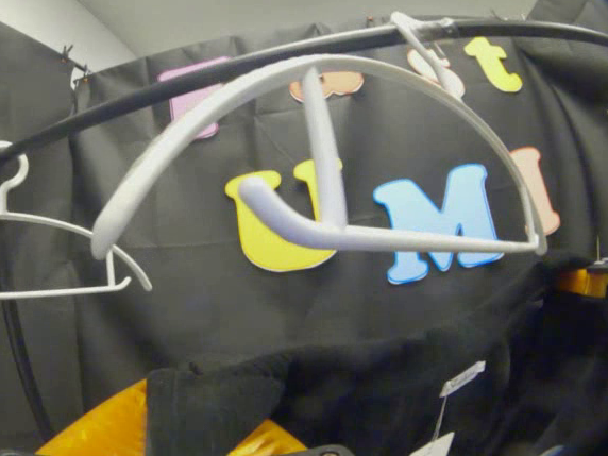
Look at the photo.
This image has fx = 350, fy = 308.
From the viewpoint of this photo, point (157, 110) is 94.8cm away.
Between point (12, 72) and point (28, 45), the distance is 21.1cm.
The distance from the camera to point (12, 72) is 65.9cm.
The front-to-back separation from point (380, 326) back to point (390, 90) is 15.4cm.
Point (28, 45) has a depth from the camera of 73.7cm.
